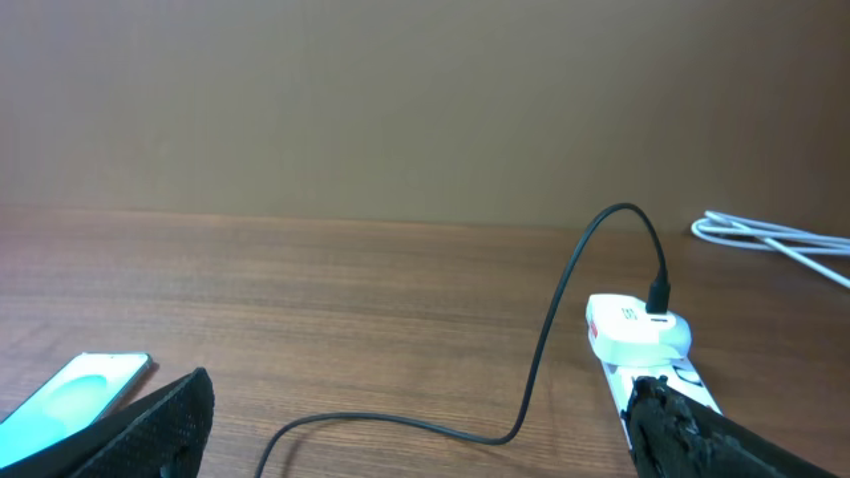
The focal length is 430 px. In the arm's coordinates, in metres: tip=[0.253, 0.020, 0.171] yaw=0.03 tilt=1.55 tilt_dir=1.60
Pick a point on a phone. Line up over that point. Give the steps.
Phone: at (86, 387)
Going straight down, the gripper lands: below the picture
Gap right in the picture ≈ -0.263 m
Gap up in the picture ≈ 0.181 m
Picture right, in the arm's axes = (cos(yaw), sin(yaw)) = (cos(0.03), sin(0.03)) = (1.000, 0.030)
Picture up, in the arm's axes = (-sin(yaw), cos(yaw)) = (-0.030, 1.000)
Move = gap right × picture right + gap up × picture up = -0.263 × (1.000, 0.030) + 0.181 × (-0.030, 1.000) = (-0.268, 0.173) m
Goal = tip + move = (0.253, 0.020) + (-0.268, 0.173) = (-0.015, 0.193) m
Length of the move = √((-0.268)² + 0.173²) = 0.319 m
Lined up to begin with (within 0.02 m)? 0.319 ≥ 0.02, so no
